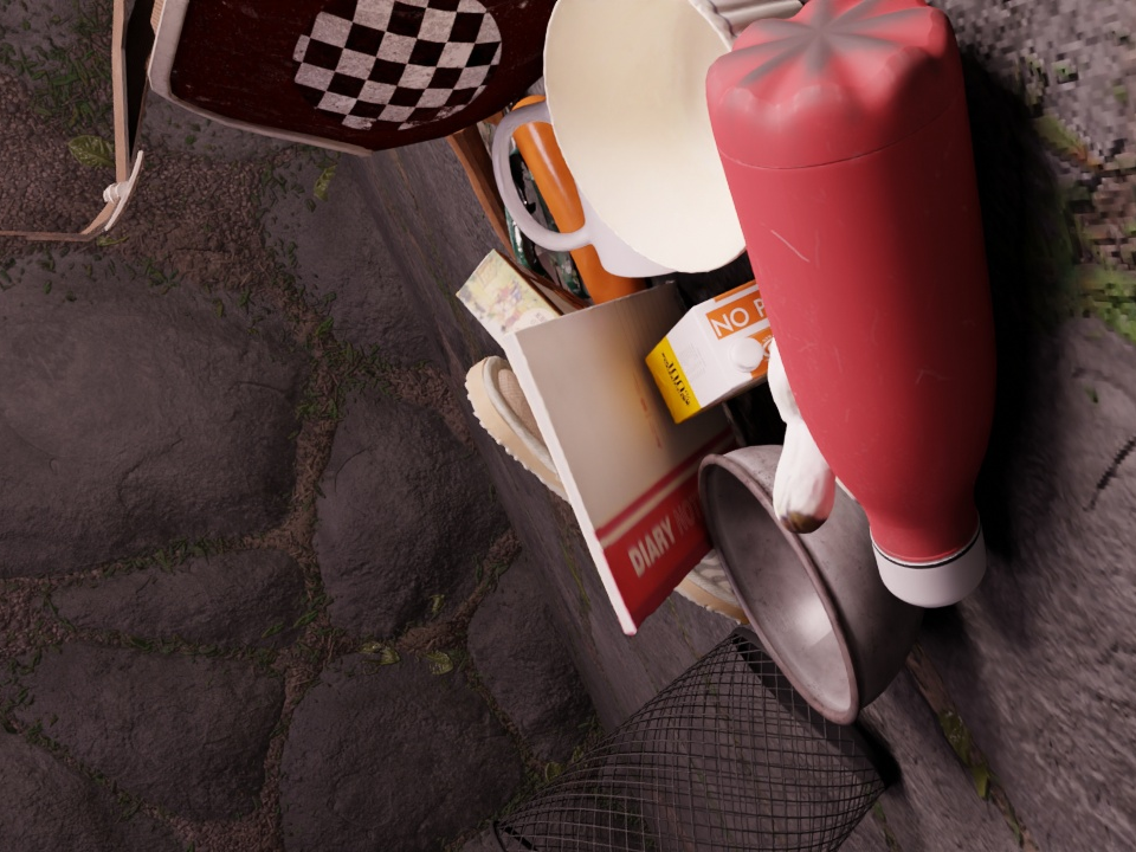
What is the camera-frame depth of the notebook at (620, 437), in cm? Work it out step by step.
Edge pixels: (508, 334), (636, 632)
Physical size across the view ≈ 17.6 cm
Size in the image = √((636 − 508)² + (632 − 334)²) = 324 px
Focal length ≈ 1090 px
Distance = focal length × physical size ÷ size in the image = 1090 × 17.6 ÷ 324 = 59.2 cm
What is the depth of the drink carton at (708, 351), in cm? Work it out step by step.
Edge pixels: (652, 378), (768, 321)
Physical size across the view ≈ 6.4 cm
Size in the image = √((768 − 652)² + (378 − 321)²) = 129 px
Distance = focal length × physical size ÷ size in the image = 1090 × 6.4 ÷ 129 = 54.1 cm
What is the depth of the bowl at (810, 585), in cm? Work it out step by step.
Edge pixels: (707, 456), (858, 716)
Physical size across the view ≈ 14.9 cm
Size in the image = √((858 − 707)² + (716 − 456)²) = 301 px
Distance = focal length × physical size ÷ size in the image = 1090 × 14.9 ÷ 301 = 54.0 cm
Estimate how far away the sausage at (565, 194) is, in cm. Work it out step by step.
Edge pixels: (517, 102), (625, 295)
Physical size across the view ≈ 14.9 cm
Size in the image = √((625 − 517)² + (295 − 102)²) = 221 px
Distance = focal length × physical size ÷ size in the image = 1090 × 14.9 ÷ 221 = 73.5 cm
